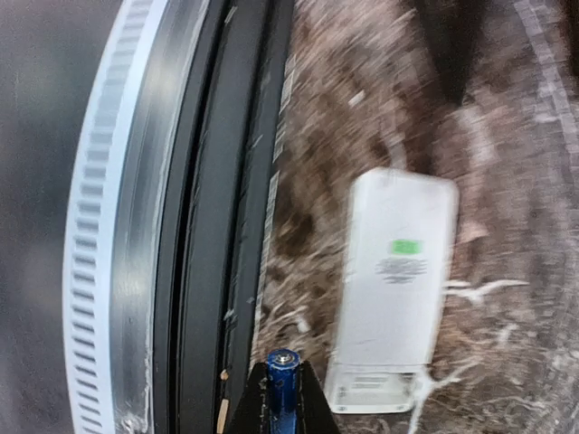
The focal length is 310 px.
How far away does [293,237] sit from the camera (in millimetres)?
167

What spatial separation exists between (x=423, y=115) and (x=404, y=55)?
0.04 meters

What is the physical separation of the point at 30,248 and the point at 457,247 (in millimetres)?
277

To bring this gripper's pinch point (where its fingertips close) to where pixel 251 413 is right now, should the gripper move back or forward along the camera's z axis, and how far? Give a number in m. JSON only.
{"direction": "back", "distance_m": 0.029}

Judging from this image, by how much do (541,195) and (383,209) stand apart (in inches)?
5.39

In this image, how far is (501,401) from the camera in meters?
0.16

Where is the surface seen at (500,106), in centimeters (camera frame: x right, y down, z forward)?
(15.3, -7.7, 16.9)

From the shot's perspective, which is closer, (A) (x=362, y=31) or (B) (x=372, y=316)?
(B) (x=372, y=316)

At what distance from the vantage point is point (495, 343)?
16.4 cm

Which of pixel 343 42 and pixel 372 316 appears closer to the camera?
pixel 372 316

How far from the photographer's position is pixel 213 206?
16.7cm

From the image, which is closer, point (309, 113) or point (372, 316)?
point (372, 316)

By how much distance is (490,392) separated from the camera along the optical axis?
16.3 centimetres

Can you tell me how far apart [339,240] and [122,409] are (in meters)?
0.18

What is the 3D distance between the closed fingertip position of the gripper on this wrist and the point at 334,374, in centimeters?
7.6

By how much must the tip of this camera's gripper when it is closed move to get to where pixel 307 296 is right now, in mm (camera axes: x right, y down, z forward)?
(14, -9, 72)

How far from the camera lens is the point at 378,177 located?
150mm

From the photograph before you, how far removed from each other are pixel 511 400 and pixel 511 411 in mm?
13

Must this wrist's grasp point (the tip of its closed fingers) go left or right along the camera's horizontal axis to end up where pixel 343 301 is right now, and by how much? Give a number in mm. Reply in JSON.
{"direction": "right", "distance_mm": 32}

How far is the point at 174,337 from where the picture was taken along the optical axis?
0.539ft

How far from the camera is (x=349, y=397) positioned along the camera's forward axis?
0.499 ft

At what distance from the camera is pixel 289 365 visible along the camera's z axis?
8.5 cm

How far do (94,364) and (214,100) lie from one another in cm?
18.3

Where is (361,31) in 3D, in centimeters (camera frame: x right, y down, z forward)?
(5.2, -12.0, 17.0)

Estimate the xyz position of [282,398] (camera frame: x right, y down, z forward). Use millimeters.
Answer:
(1, 55, 84)
